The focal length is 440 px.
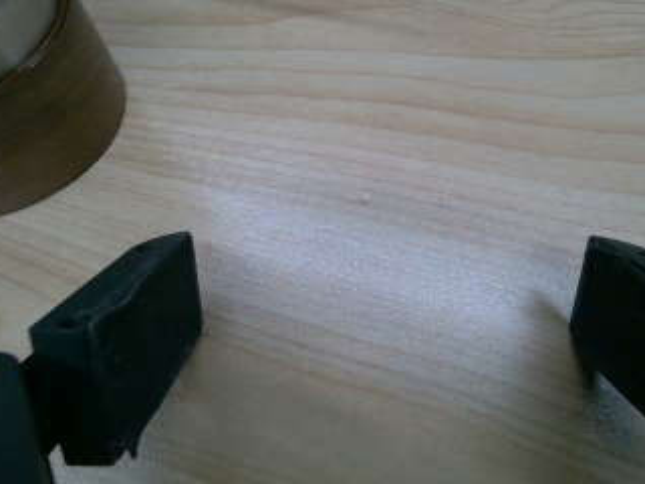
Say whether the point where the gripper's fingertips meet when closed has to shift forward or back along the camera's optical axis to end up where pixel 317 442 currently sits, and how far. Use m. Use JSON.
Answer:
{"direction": "back", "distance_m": 0.023}

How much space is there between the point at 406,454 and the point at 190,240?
60 millimetres

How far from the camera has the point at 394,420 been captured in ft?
0.295

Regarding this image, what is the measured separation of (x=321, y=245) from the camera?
0.357 feet

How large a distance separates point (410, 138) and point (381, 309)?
0.167 feet

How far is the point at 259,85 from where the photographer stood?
0.439ft

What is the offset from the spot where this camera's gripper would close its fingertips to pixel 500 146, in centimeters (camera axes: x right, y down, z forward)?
(3.4, -3.3, 0.8)

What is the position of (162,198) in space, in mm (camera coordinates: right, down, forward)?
(-42, -11, 118)

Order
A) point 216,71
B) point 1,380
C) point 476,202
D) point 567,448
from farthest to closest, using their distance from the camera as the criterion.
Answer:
1. point 216,71
2. point 476,202
3. point 567,448
4. point 1,380

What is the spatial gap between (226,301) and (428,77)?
89 millimetres

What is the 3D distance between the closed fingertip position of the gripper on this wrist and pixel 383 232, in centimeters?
0.9

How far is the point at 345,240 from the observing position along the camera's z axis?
109 millimetres

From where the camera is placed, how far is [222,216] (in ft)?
0.374

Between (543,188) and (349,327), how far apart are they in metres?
0.064

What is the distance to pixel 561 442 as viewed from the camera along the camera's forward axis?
8.6 centimetres

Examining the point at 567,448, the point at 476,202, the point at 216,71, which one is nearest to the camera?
the point at 567,448

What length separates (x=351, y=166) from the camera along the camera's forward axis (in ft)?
0.390

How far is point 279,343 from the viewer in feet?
0.323

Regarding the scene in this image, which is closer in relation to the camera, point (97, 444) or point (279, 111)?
point (97, 444)

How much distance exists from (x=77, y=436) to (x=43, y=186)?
0.260 ft

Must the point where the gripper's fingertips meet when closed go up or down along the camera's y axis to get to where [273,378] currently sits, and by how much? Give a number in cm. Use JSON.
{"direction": "down", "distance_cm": 2.3}

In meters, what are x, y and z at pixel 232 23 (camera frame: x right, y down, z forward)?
(-0.030, -0.073, 0.147)

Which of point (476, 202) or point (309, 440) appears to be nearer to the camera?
point (309, 440)

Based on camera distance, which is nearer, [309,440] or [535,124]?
[309,440]

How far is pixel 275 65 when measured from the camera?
0.138 metres

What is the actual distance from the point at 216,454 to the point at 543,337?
0.244 ft

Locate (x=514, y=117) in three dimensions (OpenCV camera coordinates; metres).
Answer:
(0.056, -0.036, 0.124)
